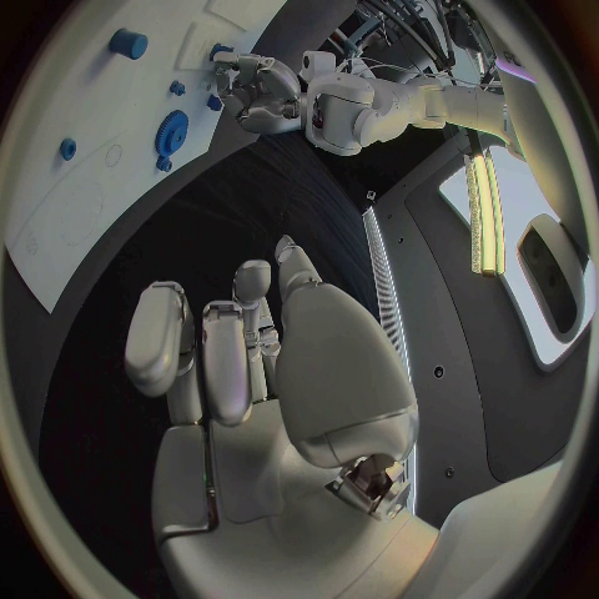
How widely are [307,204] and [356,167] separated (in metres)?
1.777

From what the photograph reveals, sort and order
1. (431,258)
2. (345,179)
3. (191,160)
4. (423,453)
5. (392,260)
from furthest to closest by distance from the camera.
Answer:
(345,179)
(392,260)
(431,258)
(423,453)
(191,160)

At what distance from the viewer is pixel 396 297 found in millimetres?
1649

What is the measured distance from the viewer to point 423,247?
1.536m

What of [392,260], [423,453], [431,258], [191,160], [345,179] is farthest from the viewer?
[345,179]

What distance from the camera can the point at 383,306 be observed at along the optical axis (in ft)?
5.544

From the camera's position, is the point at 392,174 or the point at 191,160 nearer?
the point at 191,160

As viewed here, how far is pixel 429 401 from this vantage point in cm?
98.4

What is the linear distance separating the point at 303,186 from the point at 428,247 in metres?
1.452

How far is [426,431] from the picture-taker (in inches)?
35.65

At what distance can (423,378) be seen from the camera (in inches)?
43.30

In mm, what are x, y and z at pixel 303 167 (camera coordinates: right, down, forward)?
(103, -1255, 1781)

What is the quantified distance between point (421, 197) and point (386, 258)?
90.4 cm

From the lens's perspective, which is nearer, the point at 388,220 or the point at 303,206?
the point at 303,206

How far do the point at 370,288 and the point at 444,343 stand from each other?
881 mm

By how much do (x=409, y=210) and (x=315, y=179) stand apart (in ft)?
4.454

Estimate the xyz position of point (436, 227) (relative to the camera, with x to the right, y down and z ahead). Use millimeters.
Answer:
(1599, -650, 1454)

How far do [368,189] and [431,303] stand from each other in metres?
2.086

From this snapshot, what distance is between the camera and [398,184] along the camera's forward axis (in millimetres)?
2286

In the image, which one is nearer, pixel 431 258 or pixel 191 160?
pixel 191 160

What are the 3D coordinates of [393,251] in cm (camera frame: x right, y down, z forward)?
(127.0, -49.3, 192.6)

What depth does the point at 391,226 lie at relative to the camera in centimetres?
212.2

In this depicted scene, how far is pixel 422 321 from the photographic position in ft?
4.259
